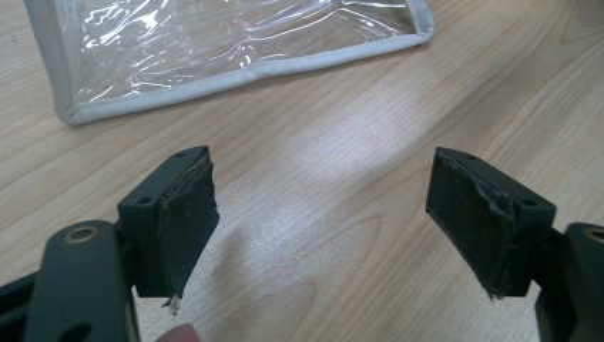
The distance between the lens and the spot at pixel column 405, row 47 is 18.4cm.
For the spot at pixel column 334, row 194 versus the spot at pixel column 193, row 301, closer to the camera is the spot at pixel column 193, row 301.
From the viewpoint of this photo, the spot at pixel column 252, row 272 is 12.2cm away.
